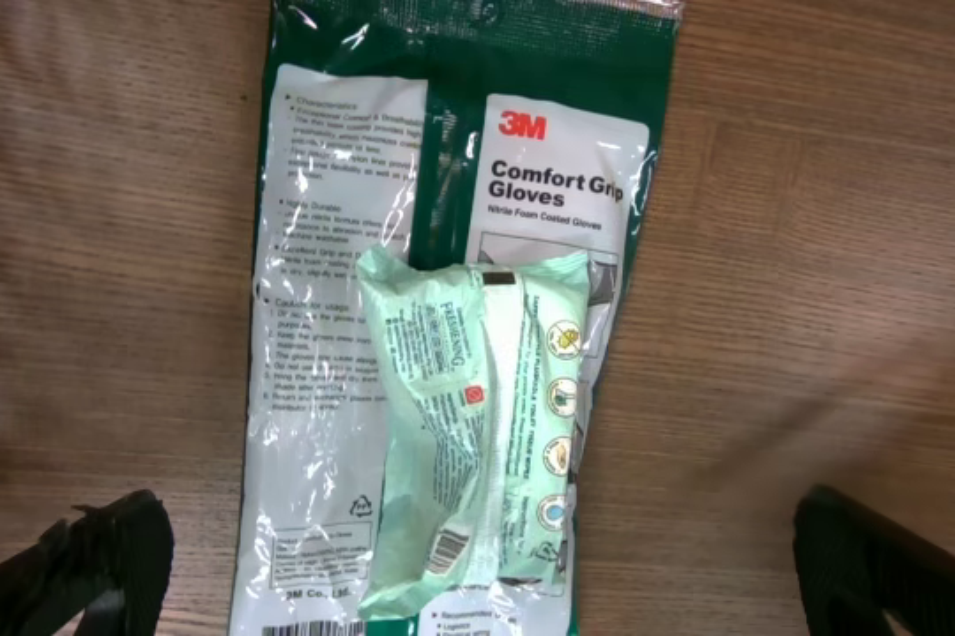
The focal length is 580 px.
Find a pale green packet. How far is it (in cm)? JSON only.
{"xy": [473, 324], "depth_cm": 17.6}
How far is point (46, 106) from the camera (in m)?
0.195
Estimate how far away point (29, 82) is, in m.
0.193
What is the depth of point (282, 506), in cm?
20.3
